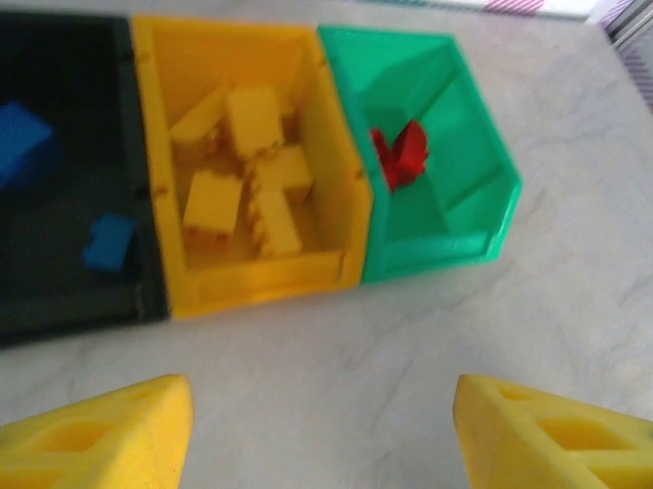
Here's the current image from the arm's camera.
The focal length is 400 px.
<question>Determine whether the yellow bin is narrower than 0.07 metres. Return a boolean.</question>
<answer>false</answer>
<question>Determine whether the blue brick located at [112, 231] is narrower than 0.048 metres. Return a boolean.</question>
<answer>true</answer>
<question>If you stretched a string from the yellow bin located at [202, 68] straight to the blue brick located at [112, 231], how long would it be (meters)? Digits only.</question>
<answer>0.129</answer>
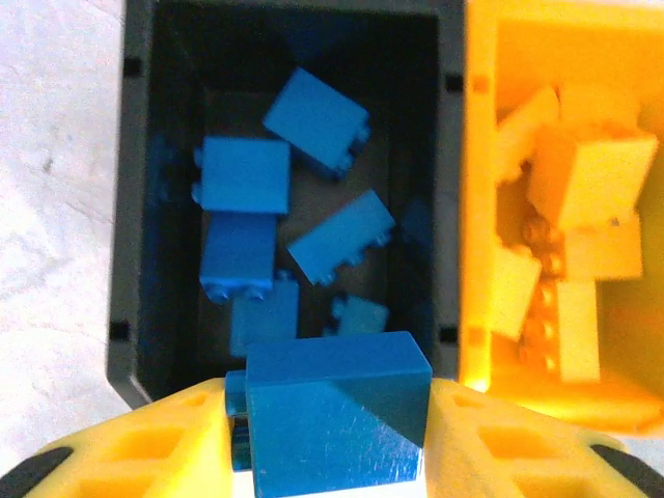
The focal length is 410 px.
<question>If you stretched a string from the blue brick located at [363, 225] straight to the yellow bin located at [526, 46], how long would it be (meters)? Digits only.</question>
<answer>0.097</answer>
